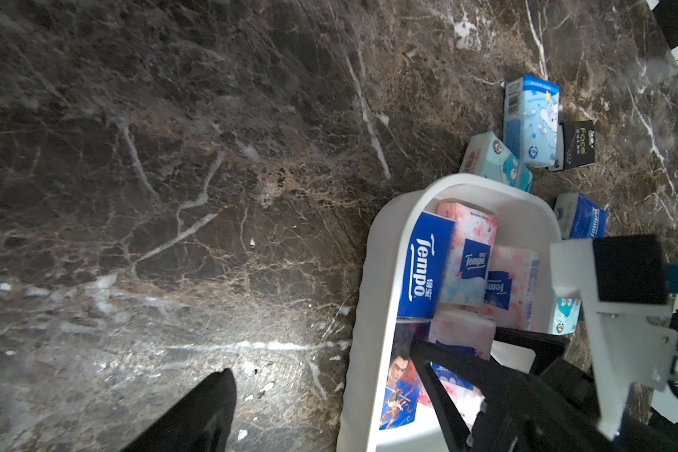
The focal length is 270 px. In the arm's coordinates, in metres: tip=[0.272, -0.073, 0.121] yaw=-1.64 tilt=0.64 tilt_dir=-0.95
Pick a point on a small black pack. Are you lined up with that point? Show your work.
Small black pack: at (576, 143)
Spot straight below the gripper: (301, 300)
Gap right in the image ≈ 0.294 m
Gap up in the image ≈ 0.124 m
Image right, in the arm's axes = (cos(yaw), sin(yaw)) = (cos(-1.64), sin(-1.64)) = (-0.069, -0.998)
Image up, in the arm's axes = (-sin(yaw), cos(yaw)) = (0.998, -0.069)
Move = gap right × image right + gap up × image up = 0.294 × (-0.069, -0.998) + 0.124 × (0.998, -0.069) = (0.103, -0.302) m
Target = tip + move = (0.272, -0.073) + (0.103, -0.302) = (0.375, -0.375) m
Distance to move = √(0.103² + (-0.302)²) = 0.319 m
Lined up (within 0.02 m)? 0.319 ≥ 0.02, so no
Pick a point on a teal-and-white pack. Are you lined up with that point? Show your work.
Teal-and-white pack: at (497, 162)
Spot straight below the gripper: (301, 300)
Gap right in the image ≈ 0.156 m
Gap up in the image ≈ 0.094 m
Image right, in the arm's axes = (cos(yaw), sin(yaw)) = (cos(-1.64), sin(-1.64)) = (-0.069, -0.998)
Image up, in the arm's axes = (-sin(yaw), cos(yaw)) = (0.998, -0.069)
Move = gap right × image right + gap up × image up = 0.156 × (-0.069, -0.998) + 0.094 × (0.998, -0.069) = (0.083, -0.162) m
Target = tip + move = (0.272, -0.073) + (0.083, -0.162) = (0.355, -0.235) m
Distance to move = √(0.083² + (-0.162)²) = 0.182 m
Lined up (within 0.02 m)? 0.182 ≥ 0.02, so no
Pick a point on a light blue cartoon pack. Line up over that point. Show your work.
Light blue cartoon pack: at (530, 120)
Spot straight below the gripper: (301, 300)
Gap right in the image ≈ 0.205 m
Gap up in the image ≈ 0.134 m
Image right, in the arm's axes = (cos(yaw), sin(yaw)) = (cos(-1.64), sin(-1.64)) = (-0.069, -0.998)
Image up, in the arm's axes = (-sin(yaw), cos(yaw)) = (0.998, -0.069)
Move = gap right × image right + gap up × image up = 0.205 × (-0.069, -0.998) + 0.134 × (0.998, -0.069) = (0.120, -0.214) m
Target = tip + move = (0.272, -0.073) + (0.120, -0.214) = (0.392, -0.287) m
Distance to move = √(0.120² + (-0.214)²) = 0.245 m
Lined up already (within 0.02 m)? 0.245 ≥ 0.02, so no
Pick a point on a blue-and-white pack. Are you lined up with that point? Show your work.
Blue-and-white pack: at (582, 216)
Spot straight below the gripper: (301, 300)
Gap right in the image ≈ 0.305 m
Gap up in the image ≈ 0.049 m
Image right, in the arm's axes = (cos(yaw), sin(yaw)) = (cos(-1.64), sin(-1.64)) = (-0.069, -0.998)
Image up, in the arm's axes = (-sin(yaw), cos(yaw)) = (0.998, -0.069)
Move = gap right × image right + gap up × image up = 0.305 × (-0.069, -0.998) + 0.049 × (0.998, -0.069) = (0.028, -0.308) m
Target = tip + move = (0.272, -0.073) + (0.028, -0.308) = (0.300, -0.381) m
Distance to move = √(0.028² + (-0.308)²) = 0.309 m
Lined up (within 0.02 m)? 0.309 ≥ 0.02, so no
